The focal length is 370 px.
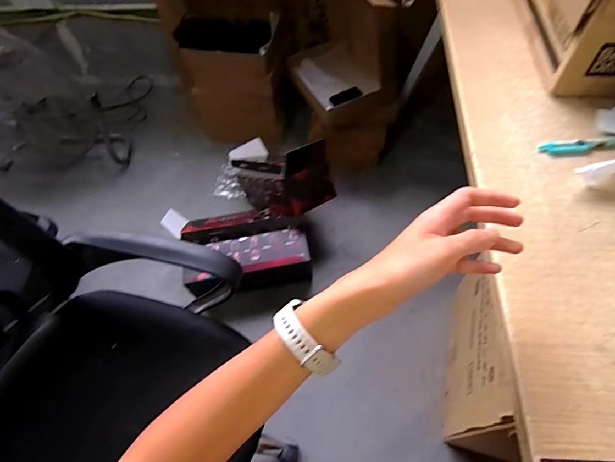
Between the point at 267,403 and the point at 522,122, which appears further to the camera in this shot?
the point at 522,122

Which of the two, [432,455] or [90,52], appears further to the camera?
[90,52]

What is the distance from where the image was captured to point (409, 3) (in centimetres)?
97.1

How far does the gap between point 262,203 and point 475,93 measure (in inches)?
32.88

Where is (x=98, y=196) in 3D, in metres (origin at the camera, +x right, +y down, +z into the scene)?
(-0.785, -0.132, 1.389)

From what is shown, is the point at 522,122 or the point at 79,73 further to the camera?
the point at 79,73

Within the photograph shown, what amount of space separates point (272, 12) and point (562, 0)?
0.974 meters

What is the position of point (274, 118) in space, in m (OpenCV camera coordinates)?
(-0.128, -0.431, 1.421)

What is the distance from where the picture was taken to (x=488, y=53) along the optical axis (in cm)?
62.2

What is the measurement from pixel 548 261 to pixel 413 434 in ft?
2.527

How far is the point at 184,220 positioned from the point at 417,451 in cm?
94.8

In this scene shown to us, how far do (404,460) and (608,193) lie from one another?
0.836m

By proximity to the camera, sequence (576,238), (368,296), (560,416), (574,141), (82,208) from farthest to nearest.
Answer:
(82,208)
(574,141)
(576,238)
(560,416)
(368,296)

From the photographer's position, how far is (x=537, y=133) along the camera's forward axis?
20.78 inches

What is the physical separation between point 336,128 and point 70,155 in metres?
1.003

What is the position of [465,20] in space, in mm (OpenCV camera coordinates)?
(284, -381, 672)

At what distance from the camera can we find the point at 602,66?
0.510m

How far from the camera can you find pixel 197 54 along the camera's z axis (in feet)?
4.014

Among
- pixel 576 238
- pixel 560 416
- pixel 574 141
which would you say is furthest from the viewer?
pixel 574 141

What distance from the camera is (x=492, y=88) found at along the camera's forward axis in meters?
0.583

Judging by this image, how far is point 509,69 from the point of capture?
0.600 meters

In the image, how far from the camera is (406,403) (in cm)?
105.9

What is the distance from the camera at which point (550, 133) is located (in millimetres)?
522
